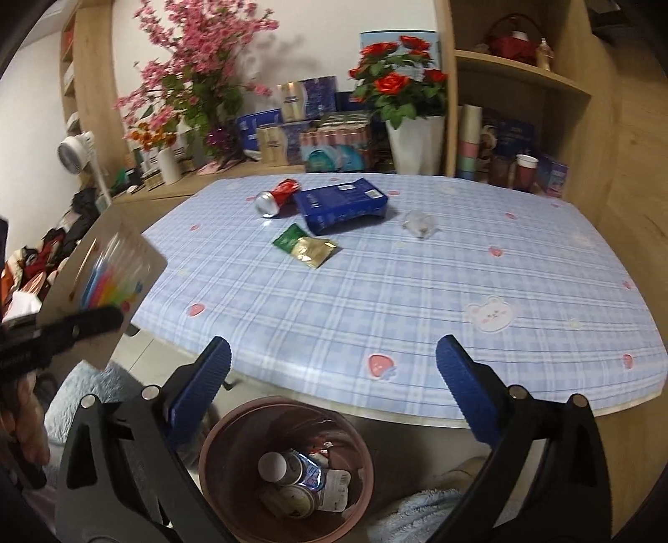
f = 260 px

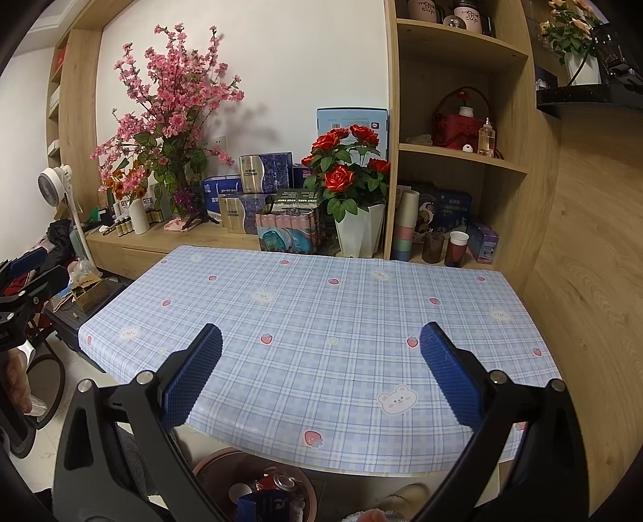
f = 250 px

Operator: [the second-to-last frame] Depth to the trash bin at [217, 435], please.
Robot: 12.3 in
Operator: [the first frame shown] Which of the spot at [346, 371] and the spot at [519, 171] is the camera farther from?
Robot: the spot at [519, 171]
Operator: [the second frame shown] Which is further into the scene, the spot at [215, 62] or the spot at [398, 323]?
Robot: the spot at [215, 62]
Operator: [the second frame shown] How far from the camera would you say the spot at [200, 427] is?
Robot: 12.0 in
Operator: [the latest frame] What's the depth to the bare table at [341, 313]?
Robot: 21.6 in
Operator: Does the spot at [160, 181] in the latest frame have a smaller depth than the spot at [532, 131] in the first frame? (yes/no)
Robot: no
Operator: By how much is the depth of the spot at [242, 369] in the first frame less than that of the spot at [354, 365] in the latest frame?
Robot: 6.3 in
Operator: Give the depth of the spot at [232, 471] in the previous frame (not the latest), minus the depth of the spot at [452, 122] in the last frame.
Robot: -13.3 in
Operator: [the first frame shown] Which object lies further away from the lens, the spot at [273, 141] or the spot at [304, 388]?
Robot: the spot at [273, 141]
